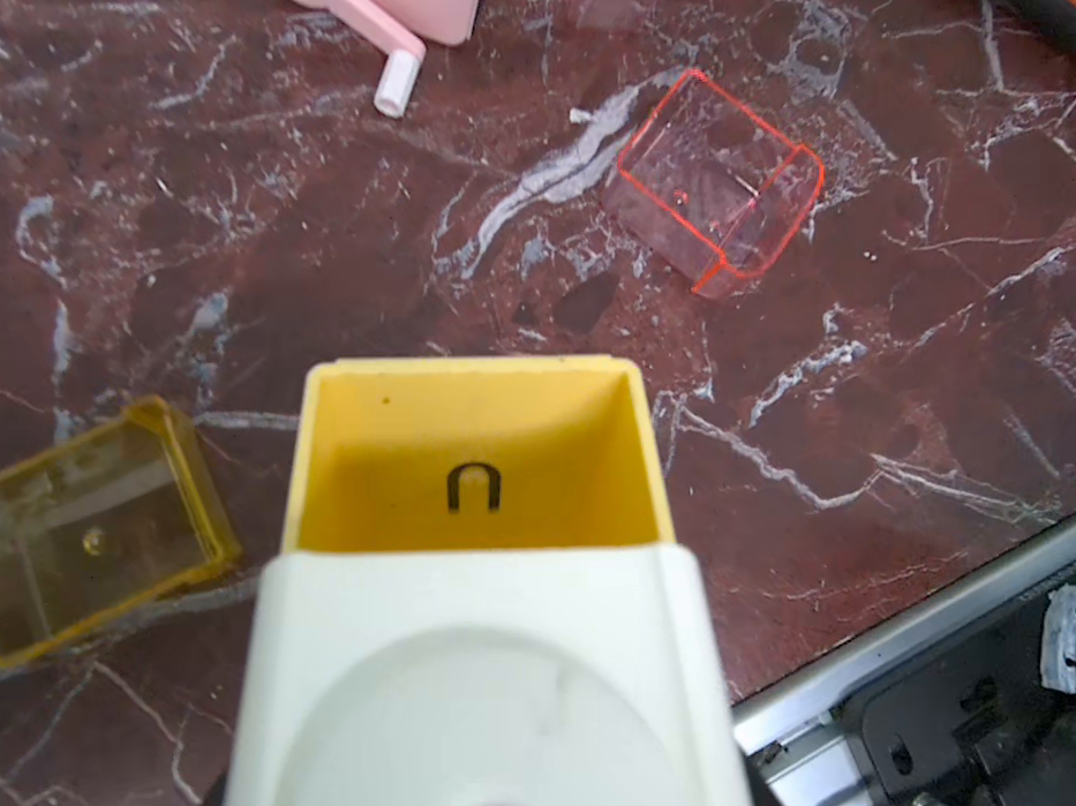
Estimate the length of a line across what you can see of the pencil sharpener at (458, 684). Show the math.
Physical span ≈ 4.6 cm
Edge pixels: (243, 684), (725, 684)
Span in the image = 725 - 243 = 482 px
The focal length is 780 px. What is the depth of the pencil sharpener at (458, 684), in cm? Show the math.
Depth = focal length · physical span / span in the image = 780 · 4.6 / 482 = 7.4 cm
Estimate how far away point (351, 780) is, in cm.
6.6
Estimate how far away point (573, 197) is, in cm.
28.8
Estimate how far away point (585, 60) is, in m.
0.30
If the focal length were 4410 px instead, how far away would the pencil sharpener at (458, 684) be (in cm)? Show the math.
Depth = focal length · physical span / span in the image = 4410 · 4.6 / 482 = 42.1 cm
